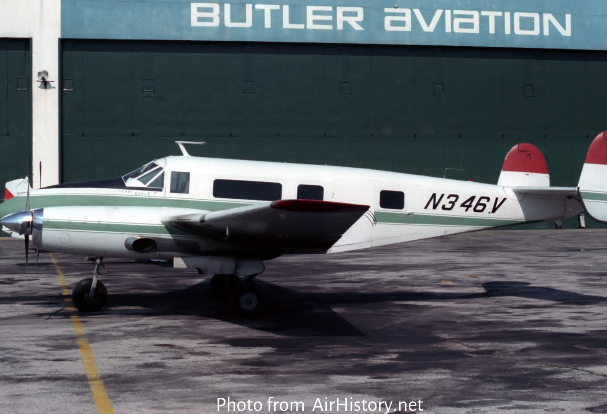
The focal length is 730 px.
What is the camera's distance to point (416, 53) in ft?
127

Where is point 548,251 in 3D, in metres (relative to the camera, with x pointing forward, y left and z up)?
(26.73, -9.04, -1.66)

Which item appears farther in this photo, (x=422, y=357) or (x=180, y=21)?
(x=180, y=21)

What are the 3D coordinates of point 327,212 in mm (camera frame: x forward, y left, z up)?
(11846, -388, -95)

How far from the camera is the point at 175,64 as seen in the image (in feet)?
121

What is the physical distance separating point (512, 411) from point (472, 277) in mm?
12226

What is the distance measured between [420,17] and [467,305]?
86.3ft

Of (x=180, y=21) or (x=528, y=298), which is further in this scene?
(x=180, y=21)

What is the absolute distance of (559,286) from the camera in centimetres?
1778

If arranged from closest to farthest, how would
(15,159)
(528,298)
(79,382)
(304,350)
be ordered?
(79,382) → (304,350) → (528,298) → (15,159)

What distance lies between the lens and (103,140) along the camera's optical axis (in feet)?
120

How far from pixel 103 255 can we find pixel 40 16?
26.3 metres

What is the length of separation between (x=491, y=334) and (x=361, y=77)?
27583 mm

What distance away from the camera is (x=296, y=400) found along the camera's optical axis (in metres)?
8.16

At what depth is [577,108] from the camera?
3992 centimetres

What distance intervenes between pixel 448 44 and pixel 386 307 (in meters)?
26.5

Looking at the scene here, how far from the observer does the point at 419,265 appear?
2245cm

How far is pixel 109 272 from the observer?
67.6 ft

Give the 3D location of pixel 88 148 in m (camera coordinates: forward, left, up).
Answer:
(36.47, 10.66, 2.91)

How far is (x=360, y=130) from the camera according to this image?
3805 centimetres

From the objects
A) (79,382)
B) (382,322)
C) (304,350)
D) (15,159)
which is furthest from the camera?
(15,159)

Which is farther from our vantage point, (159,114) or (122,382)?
(159,114)

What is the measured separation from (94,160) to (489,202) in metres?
25.3
